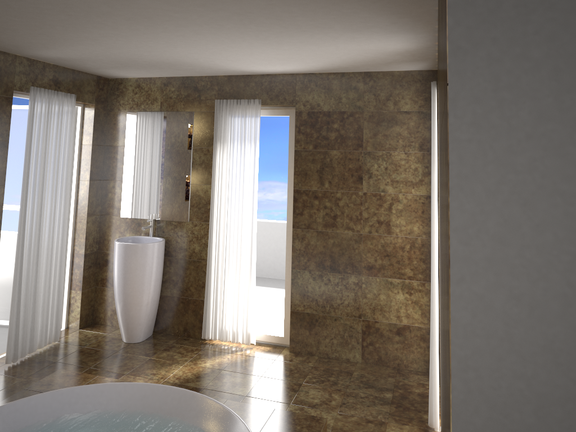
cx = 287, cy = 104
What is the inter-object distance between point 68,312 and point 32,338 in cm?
68

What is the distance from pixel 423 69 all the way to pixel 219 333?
119 inches

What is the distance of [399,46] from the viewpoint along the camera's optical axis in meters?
3.40

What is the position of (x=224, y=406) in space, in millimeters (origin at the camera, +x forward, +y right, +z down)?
(2930, -381, 1821)

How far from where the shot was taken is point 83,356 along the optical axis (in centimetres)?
410

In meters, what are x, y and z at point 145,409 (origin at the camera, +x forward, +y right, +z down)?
(3.10, -0.90, 1.95)

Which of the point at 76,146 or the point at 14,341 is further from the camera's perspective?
the point at 76,146

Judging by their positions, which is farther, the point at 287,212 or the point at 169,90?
the point at 169,90

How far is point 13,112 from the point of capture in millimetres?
5052

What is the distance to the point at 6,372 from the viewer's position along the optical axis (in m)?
3.76

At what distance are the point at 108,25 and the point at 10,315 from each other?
2.61 metres

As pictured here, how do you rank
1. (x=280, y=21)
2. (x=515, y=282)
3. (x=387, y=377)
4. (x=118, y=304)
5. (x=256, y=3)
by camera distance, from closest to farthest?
1. (x=515, y=282)
2. (x=256, y=3)
3. (x=280, y=21)
4. (x=387, y=377)
5. (x=118, y=304)

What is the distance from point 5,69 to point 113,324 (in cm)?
268

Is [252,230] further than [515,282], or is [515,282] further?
[252,230]

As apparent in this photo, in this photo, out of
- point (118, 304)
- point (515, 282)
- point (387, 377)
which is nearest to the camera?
point (515, 282)

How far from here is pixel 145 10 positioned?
8.87 ft

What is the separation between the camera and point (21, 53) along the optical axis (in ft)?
13.1

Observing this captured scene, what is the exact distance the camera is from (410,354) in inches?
158

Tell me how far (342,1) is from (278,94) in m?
2.22

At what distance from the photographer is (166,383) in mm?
3643

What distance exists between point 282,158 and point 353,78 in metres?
15.4

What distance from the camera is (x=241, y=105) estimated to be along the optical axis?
4.66m

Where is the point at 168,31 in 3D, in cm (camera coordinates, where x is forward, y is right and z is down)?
(315, -77, -47)
